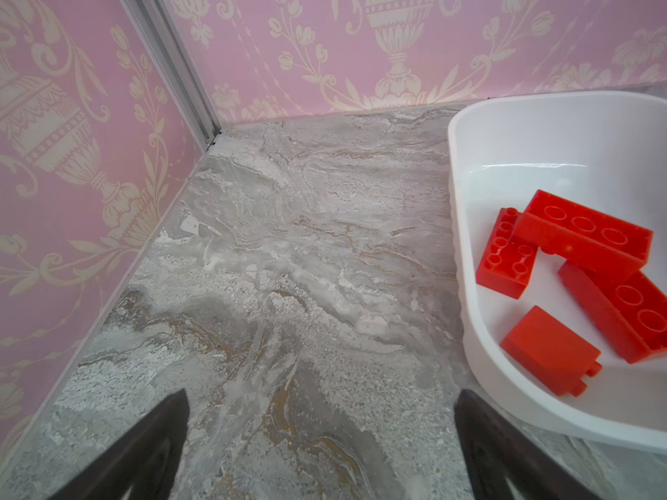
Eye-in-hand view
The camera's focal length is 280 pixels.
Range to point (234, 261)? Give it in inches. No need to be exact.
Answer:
About 11 in
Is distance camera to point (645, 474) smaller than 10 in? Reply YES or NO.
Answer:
YES
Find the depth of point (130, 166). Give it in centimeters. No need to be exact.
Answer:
About 36 cm
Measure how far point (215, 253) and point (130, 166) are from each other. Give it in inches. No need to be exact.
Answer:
About 8 in
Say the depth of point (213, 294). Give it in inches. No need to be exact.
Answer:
About 10 in
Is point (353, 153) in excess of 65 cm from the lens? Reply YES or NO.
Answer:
NO
